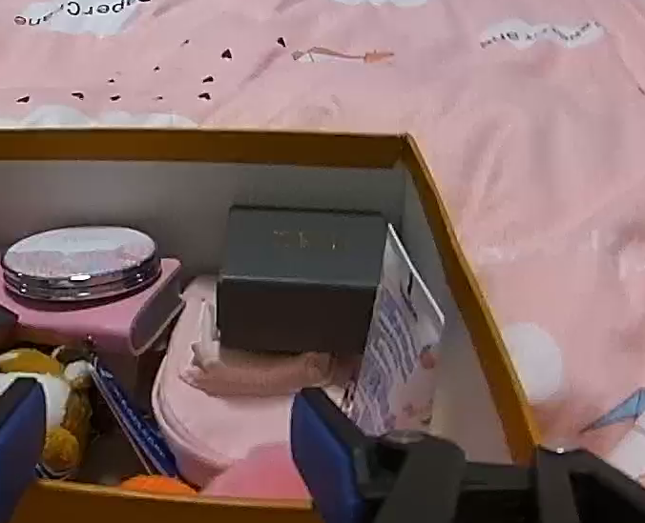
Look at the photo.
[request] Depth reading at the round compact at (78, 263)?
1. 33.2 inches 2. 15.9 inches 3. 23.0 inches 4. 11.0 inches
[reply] 4. 11.0 inches
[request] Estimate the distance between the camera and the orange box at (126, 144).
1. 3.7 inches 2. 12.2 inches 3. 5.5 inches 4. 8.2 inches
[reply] 2. 12.2 inches
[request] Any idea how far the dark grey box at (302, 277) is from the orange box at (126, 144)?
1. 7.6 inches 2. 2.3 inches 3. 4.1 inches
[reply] 3. 4.1 inches
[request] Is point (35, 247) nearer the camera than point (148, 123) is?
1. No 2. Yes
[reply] 2. Yes
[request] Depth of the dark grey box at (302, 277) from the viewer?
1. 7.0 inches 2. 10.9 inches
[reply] 2. 10.9 inches
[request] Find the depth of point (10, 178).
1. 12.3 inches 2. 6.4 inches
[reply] 1. 12.3 inches
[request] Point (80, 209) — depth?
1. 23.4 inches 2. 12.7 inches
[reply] 2. 12.7 inches
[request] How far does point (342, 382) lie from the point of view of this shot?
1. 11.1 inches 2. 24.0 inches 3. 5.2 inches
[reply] 1. 11.1 inches
